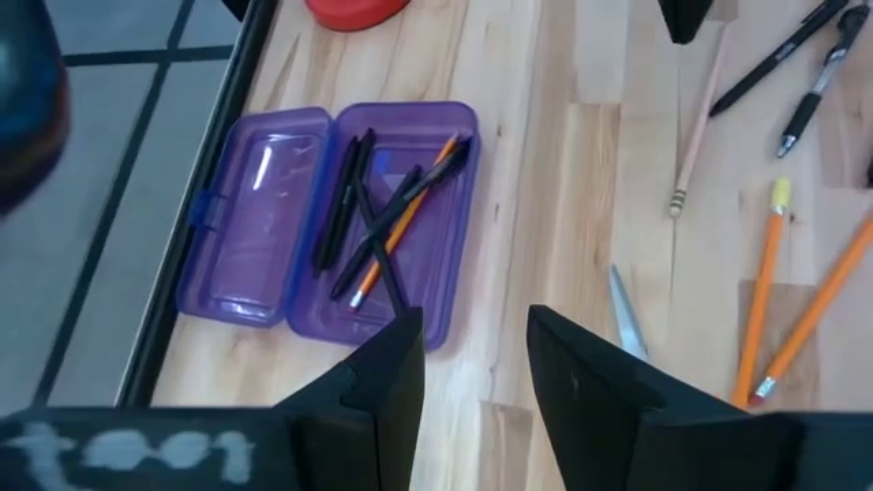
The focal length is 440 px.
Where's the scissors relative to the claw, left or right?
(1) left (2) right
2
The black pen at (738,90) left of the gripper?
(1) Yes (2) No
2
In image terms, is the orange pencil at (847,265) left of the end effector?
(1) No (2) Yes
1
From the camera's perspective on the wrist, up or down to point at the black pen at (738,90)?
(1) down (2) up
2
After going 9 cm forward, am I still short of the scissors?
(1) No (2) Yes
2
